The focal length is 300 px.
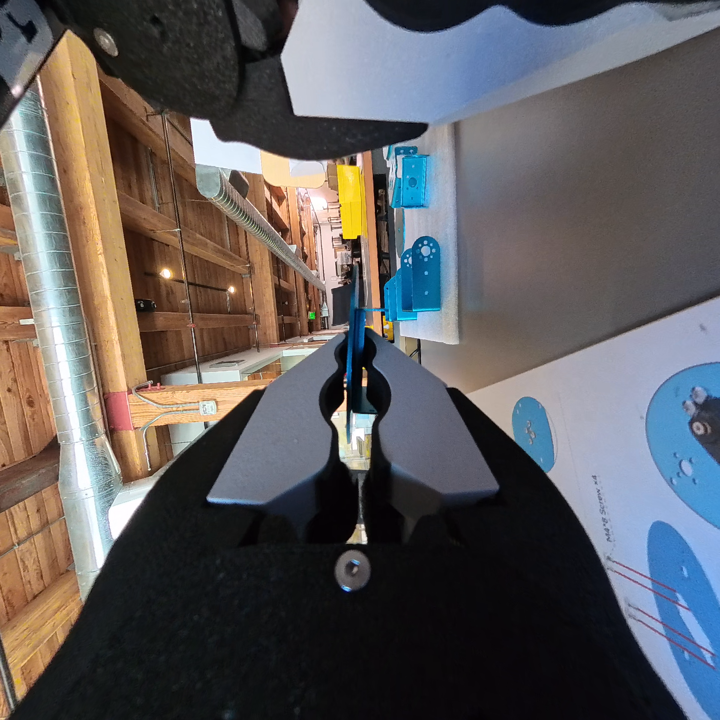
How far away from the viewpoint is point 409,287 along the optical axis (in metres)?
0.319

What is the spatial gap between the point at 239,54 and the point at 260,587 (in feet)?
0.391

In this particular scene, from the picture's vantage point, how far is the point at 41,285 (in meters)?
1.993

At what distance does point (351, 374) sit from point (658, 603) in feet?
0.373

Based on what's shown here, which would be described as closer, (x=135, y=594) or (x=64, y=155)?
(x=135, y=594)

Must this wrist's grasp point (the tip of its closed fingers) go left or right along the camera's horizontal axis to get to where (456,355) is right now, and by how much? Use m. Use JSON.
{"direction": "right", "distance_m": 0.079}

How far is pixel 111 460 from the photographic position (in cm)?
230.6

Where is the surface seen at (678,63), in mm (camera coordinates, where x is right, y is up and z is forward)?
(78, 73, 74)

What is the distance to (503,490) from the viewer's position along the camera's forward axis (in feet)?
0.217

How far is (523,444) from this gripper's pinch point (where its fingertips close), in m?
0.101

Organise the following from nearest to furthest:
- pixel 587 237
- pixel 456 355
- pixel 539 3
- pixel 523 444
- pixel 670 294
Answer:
1. pixel 539 3
2. pixel 670 294
3. pixel 587 237
4. pixel 523 444
5. pixel 456 355

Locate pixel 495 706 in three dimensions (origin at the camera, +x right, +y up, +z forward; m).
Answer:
(0.017, -0.043, 0.037)

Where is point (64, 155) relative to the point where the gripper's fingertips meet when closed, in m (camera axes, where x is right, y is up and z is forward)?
(-2.218, 1.525, 2.116)

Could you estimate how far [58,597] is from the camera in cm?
234.1

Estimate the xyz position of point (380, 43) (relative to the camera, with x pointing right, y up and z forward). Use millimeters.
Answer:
(5, 73, 69)

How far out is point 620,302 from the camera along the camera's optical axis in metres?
0.094

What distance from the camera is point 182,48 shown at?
78mm

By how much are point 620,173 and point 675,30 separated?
3.1cm

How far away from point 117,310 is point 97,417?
87.0cm

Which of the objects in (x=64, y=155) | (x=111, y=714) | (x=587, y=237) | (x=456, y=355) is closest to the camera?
(x=111, y=714)

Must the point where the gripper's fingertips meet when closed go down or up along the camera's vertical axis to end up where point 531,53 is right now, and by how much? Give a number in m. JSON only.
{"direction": "up", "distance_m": 0.052}

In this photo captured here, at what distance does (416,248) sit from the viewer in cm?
26.0

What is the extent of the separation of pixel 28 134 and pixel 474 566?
3166 mm

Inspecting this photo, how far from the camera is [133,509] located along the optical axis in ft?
7.639

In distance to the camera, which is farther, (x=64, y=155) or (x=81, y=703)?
(x=64, y=155)

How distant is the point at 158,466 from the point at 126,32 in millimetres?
3476

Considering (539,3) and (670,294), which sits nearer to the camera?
(539,3)
